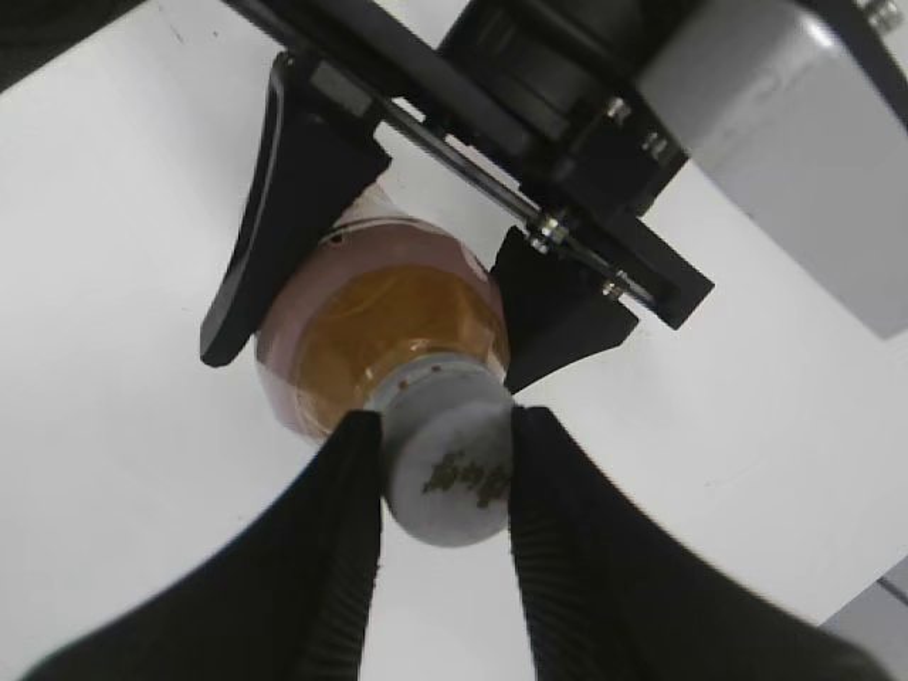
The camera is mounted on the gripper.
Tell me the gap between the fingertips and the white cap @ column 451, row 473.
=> 0.3 centimetres
